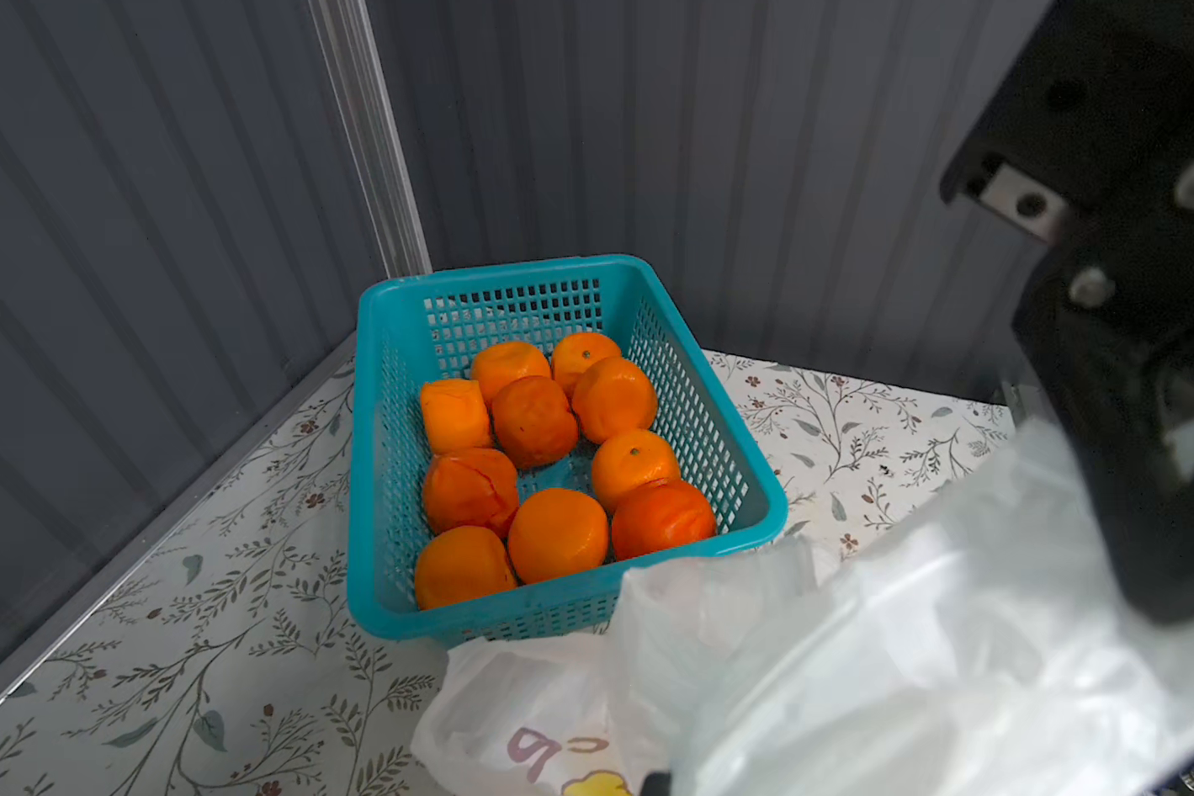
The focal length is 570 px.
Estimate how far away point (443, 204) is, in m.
0.652
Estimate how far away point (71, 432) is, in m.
0.403
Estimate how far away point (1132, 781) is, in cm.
6.5
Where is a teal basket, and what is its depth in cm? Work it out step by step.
Location: (378, 467)
Edge pixels: (351, 468), (747, 427)
Size in the image = √((747 - 351)² + (468 - 427)²) = 398 px
True size ≈ 26.5 cm
Distance = focal length × true size / size in the image = 570 × 26.5 / 398 = 38.0 cm
